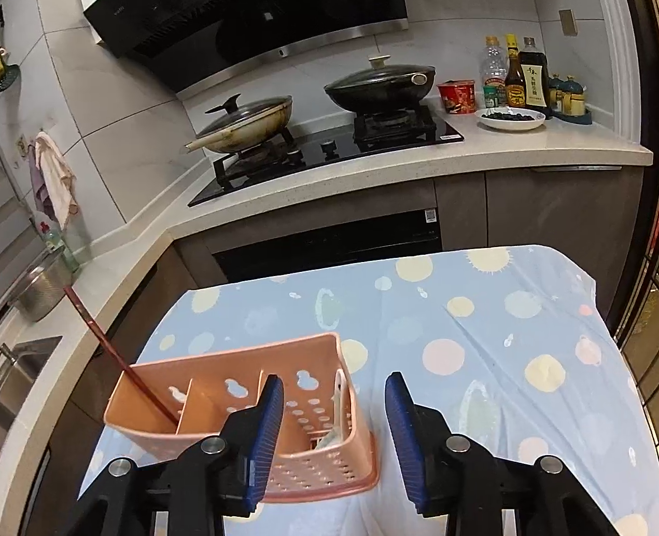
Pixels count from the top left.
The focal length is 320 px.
depth of the dark red chopstick at (114, 354)
Reply in plain English. Answer: It's about 8.3 inches away.
depth of the surface at (527, 141)
Reply in plain English. Answer: It's about 23.9 inches away.
depth of the small table at (514, 351)
Reply in plain English. Answer: It's about 11.5 inches away.
depth of the pink perforated utensil caddy at (208, 387)
Reply in plain English. Answer: It's about 9.0 inches away.
depth of the white spoon at (340, 402)
Reply in plain English. Answer: It's about 8.1 inches away.
depth of the surface at (521, 278)
Reply in plain English. Answer: It's about 14.6 inches away.
How far is the small table at (514, 351) away from the white spoon at (340, 402)? Reply in plain English. Answer: That's roughly 8.2 inches.
Give the depth of the surface at (200, 413) relative to the camera. Reply in plain English. Answer: I'd estimate 8.6 inches.
